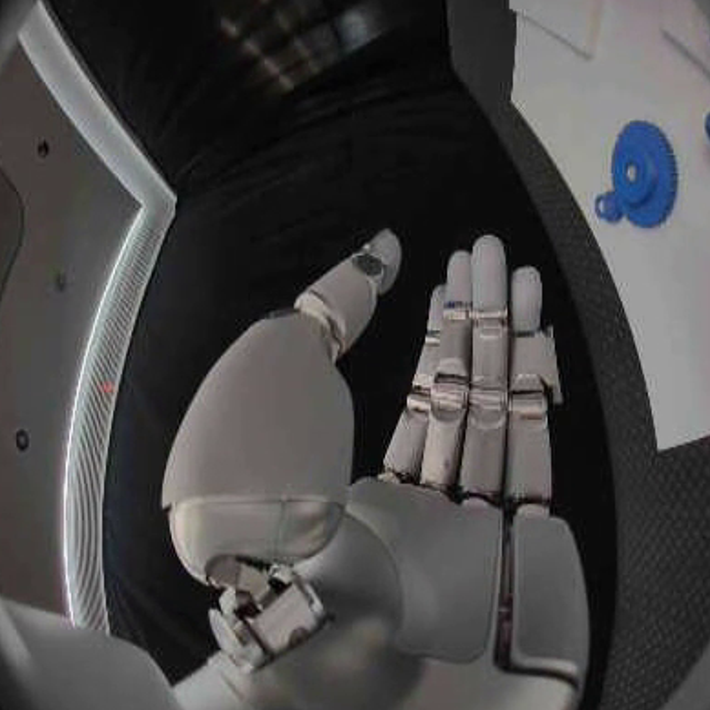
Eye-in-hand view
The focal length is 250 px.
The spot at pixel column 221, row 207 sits 1.061 m from the camera.
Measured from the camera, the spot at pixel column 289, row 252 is 0.805 m away.
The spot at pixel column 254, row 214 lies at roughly 0.937 m from the camera.
